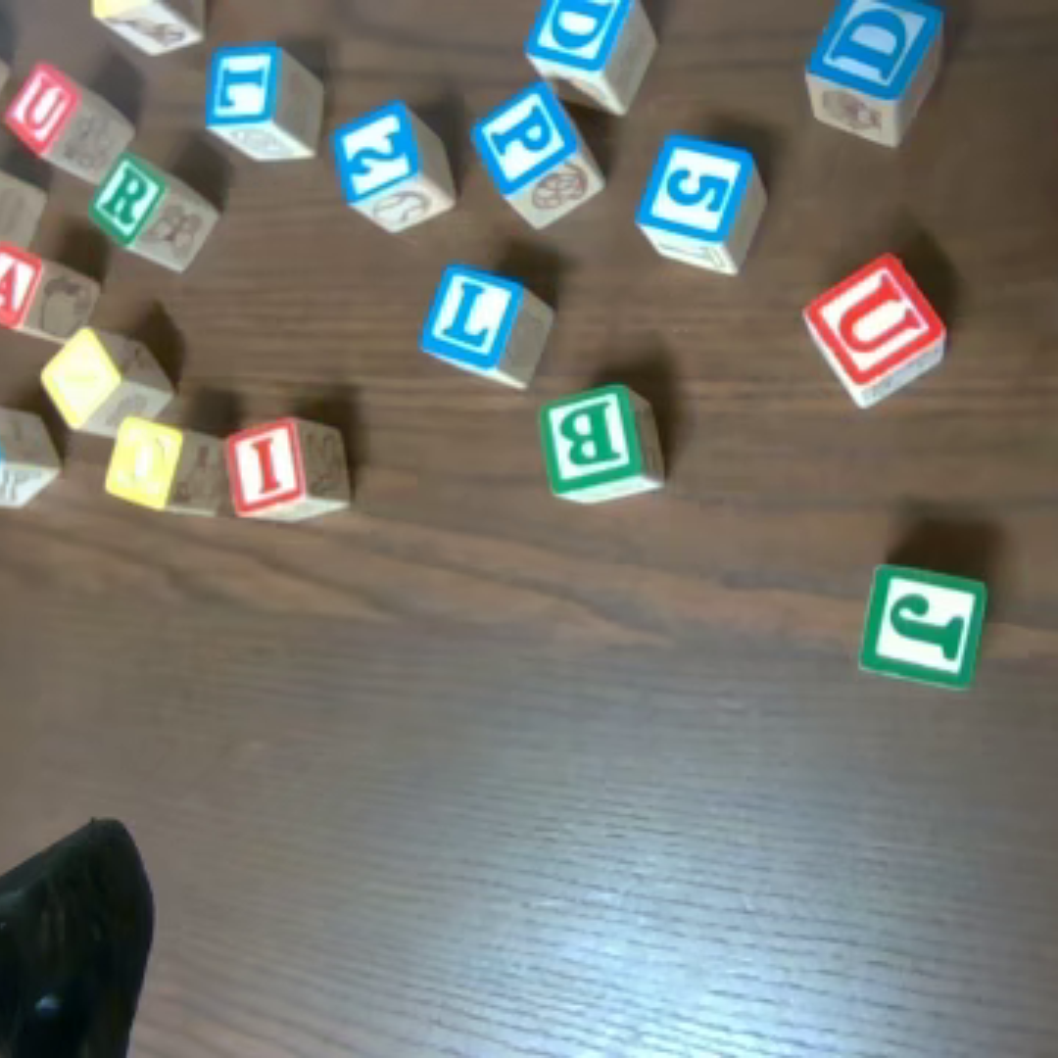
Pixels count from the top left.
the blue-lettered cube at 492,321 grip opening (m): 0.041
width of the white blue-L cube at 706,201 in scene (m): 0.037
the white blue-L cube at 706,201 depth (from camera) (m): 0.292
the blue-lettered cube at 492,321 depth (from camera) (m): 0.312
